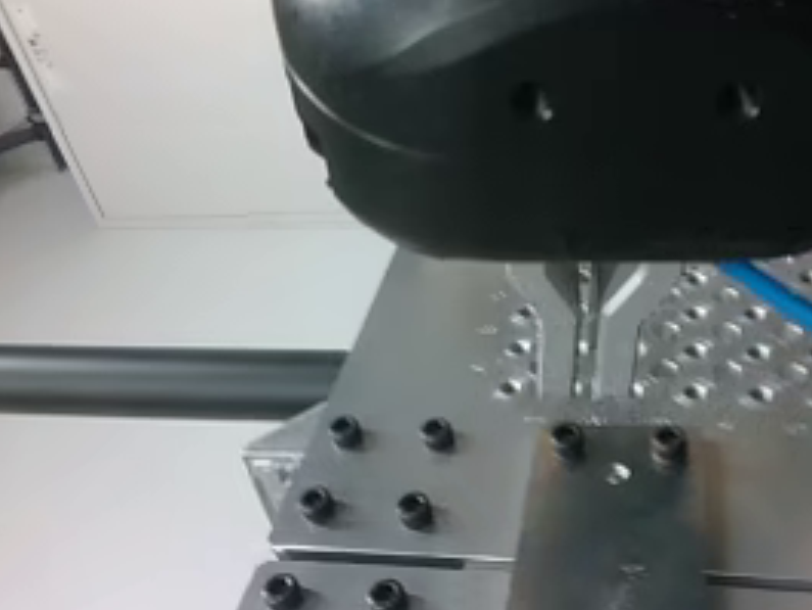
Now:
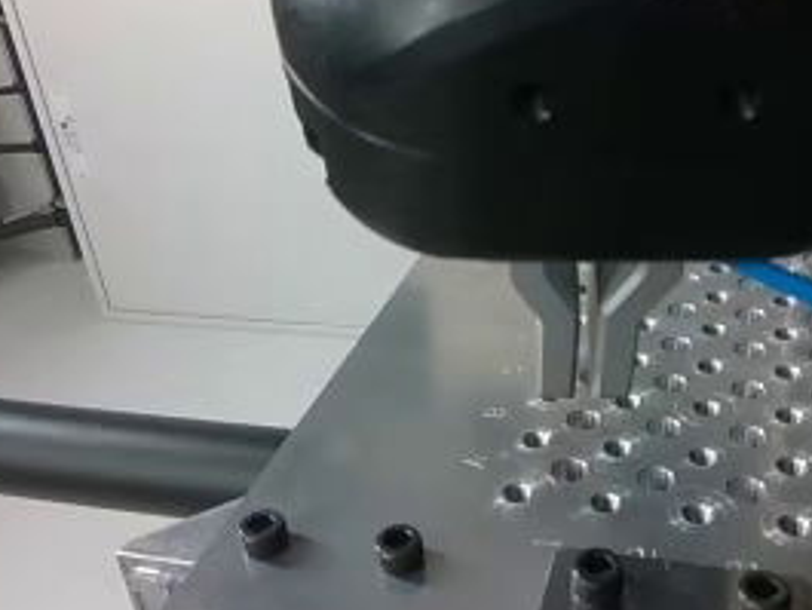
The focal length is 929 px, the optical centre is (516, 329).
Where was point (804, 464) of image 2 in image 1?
[704, 348]
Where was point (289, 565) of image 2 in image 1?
[366, 450]
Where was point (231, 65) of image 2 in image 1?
out of view
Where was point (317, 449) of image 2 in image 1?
[370, 369]
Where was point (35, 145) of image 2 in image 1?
[3, 61]
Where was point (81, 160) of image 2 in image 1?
[55, 76]
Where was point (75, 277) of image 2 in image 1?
[63, 189]
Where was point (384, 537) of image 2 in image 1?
[425, 428]
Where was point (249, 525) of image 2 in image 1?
[335, 426]
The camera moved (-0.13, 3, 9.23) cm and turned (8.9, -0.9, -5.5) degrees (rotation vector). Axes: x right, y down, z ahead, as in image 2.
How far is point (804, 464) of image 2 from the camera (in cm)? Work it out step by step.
Match in image 1: (704, 348)
Lens distortion: small
Without the rotation = (704, 348) rotated by (-8.9, 0.9, 5.5) degrees = (713, 513)
Parallax in x = 713 - 804 = -91 px
Pixels from centre = 713 - 516 = 197 px
Depth = (focal length * move right - pixels from centre * move ahead) / parallax = (929 * (-0.13) - 197 * 9.23) / (-91) = (-120.77 - 1818.31) / (-91) = -1939.08 / (-91) = 21.3 cm
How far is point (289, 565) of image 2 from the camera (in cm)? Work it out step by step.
Match in image 1: (366, 450)
Lens distortion: small
Without the rotation = (366, 450) rotated by (-8.9, 0.9, 5.5) degrees = (358, 585)
Parallax in x = 358 - 289 = 69 px
Pixels from centre = 358 - 516 = -158 px
Depth = (focal length * move right - pixels from centre * move ahead) / parallax = (929 * (-0.13) - (-158) * 9.23) / 69 = (-120.77 - (-1458.34)) / 69 = 1337.57 / 69 = 19.4 cm
